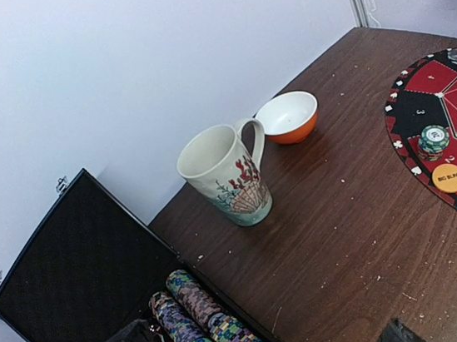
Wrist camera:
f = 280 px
If the black case at <84, 277> stays put, which way does the orange disc go to reach it, right or left?
[A] right
[B] left
=> [B]
is the black case at <84, 277> down or up from the orange disc in the frame
[A] down
[B] up
=> [A]
